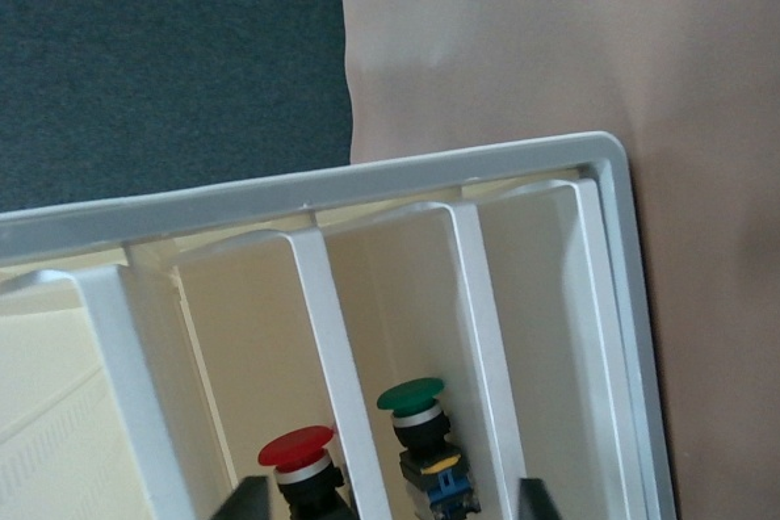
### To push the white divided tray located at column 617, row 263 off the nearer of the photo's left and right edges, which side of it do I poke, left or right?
Left

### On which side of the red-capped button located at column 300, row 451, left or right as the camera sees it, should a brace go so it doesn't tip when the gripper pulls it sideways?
Right

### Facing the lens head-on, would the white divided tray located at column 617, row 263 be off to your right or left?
Left

